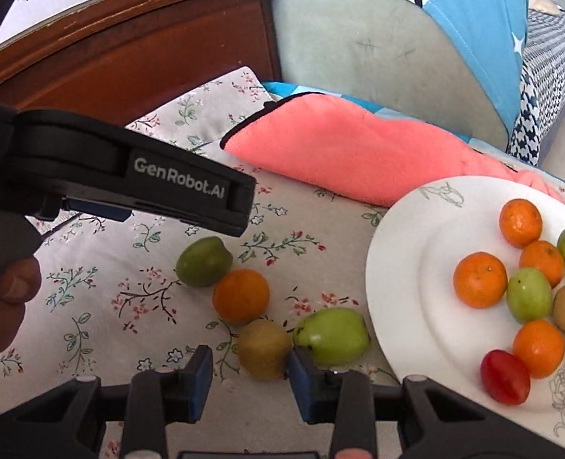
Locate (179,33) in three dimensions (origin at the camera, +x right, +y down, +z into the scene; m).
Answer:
(-0.108, -0.222, 0.347)

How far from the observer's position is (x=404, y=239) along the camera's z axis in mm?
212

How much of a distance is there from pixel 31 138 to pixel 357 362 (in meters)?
0.167

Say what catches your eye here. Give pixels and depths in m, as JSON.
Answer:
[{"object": "orange", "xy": [240, 296], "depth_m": 0.182}, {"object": "pink towel", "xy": [348, 154], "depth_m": 0.270}, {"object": "brown kiwi-like fruit", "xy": [264, 349], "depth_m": 0.148}, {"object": "white plate", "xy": [401, 284], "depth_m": 0.189}]

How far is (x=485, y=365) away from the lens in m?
0.144

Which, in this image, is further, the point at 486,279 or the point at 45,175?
the point at 486,279

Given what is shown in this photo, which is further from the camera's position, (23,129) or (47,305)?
(47,305)

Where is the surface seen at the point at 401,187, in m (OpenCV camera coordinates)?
(0.086, -0.032, 0.250)

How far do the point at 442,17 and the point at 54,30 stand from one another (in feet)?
1.175

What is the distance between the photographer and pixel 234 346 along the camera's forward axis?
7.27 inches

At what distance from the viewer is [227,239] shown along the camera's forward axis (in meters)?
0.247

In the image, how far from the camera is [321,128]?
296mm

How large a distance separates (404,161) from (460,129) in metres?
0.146

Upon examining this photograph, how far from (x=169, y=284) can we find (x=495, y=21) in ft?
1.181

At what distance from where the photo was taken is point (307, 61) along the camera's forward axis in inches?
17.64

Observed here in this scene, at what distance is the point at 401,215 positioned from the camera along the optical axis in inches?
8.82

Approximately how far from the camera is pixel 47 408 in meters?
0.061

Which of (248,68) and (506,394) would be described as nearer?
(506,394)
